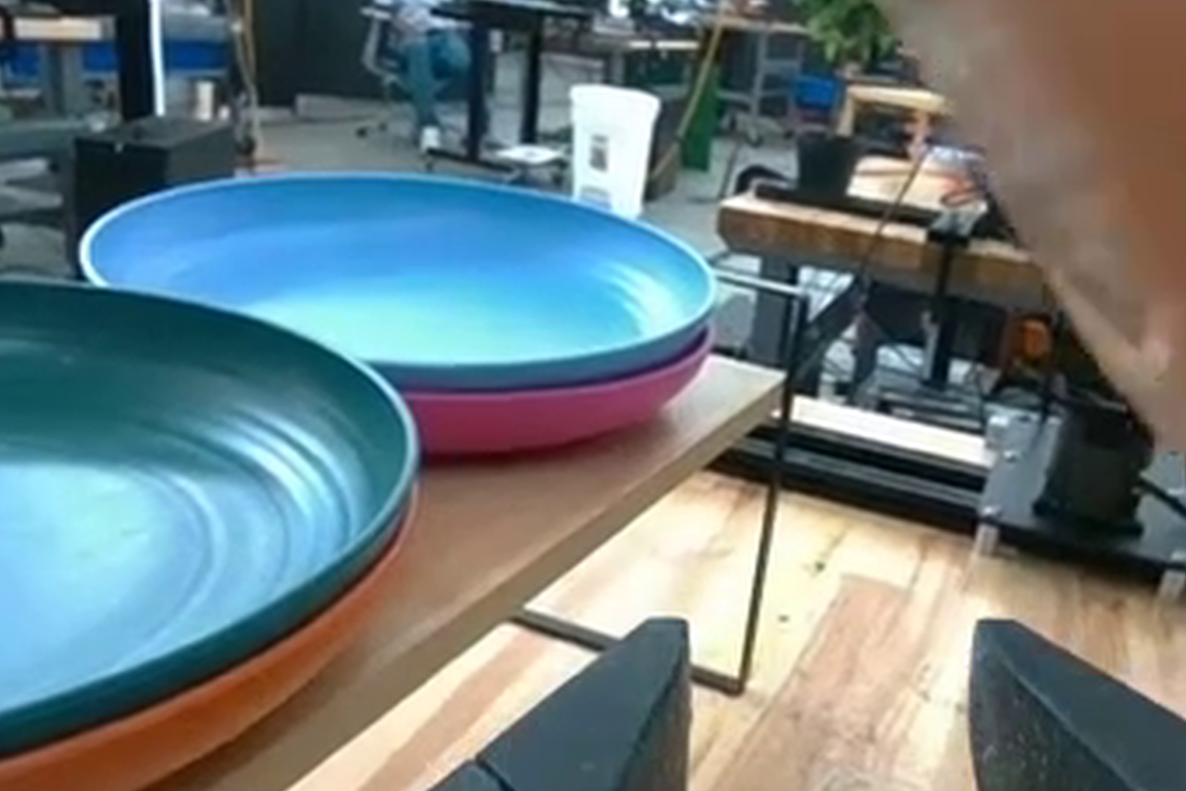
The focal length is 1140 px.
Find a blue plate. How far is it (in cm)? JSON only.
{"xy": [491, 288], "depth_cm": 42.3}
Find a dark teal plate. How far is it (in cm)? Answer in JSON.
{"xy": [1, 498], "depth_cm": 23.8}
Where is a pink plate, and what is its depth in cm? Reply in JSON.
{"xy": [474, 425], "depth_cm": 30.7}
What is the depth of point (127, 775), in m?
0.160
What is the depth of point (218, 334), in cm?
27.9
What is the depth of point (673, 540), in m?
0.626
